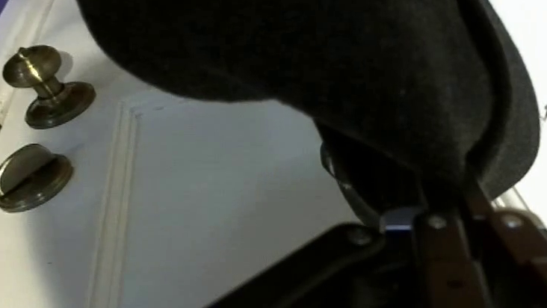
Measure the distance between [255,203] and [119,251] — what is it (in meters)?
0.10

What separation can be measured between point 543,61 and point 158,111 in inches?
13.71

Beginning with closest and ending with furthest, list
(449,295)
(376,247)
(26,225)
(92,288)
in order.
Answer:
(449,295) < (376,247) < (92,288) < (26,225)

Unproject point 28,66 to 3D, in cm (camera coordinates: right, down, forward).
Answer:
(-22.2, -8.0, 53.4)

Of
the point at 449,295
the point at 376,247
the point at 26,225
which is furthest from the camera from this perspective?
the point at 26,225

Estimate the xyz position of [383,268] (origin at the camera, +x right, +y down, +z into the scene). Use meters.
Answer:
(0.024, 0.025, 0.119)

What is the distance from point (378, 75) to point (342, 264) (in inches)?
1.86

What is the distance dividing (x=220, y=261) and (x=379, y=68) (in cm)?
27.6

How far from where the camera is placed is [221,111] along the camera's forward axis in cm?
51.1

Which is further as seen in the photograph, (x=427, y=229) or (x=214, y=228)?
(x=214, y=228)

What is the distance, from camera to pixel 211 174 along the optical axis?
0.45 meters

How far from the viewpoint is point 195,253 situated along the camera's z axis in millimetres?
394

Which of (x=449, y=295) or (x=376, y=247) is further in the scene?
(x=376, y=247)

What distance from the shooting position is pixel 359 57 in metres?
0.13

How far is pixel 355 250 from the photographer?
115mm

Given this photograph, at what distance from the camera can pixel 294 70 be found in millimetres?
129

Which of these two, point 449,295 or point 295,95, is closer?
point 449,295

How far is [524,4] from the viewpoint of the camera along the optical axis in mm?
489

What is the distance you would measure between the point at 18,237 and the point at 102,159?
8.8 centimetres

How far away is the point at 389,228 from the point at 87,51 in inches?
22.89

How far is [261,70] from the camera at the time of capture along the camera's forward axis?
12.9 cm

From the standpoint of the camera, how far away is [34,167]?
49.2cm

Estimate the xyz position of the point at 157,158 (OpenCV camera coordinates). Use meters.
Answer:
(-0.097, 0.004, 0.484)
